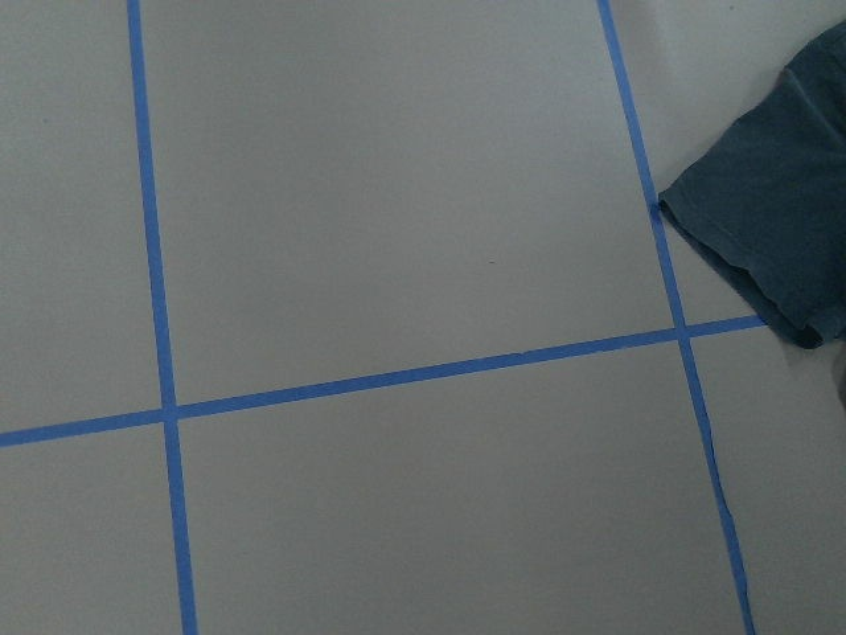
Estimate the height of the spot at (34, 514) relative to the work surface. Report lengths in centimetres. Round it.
0 centimeters

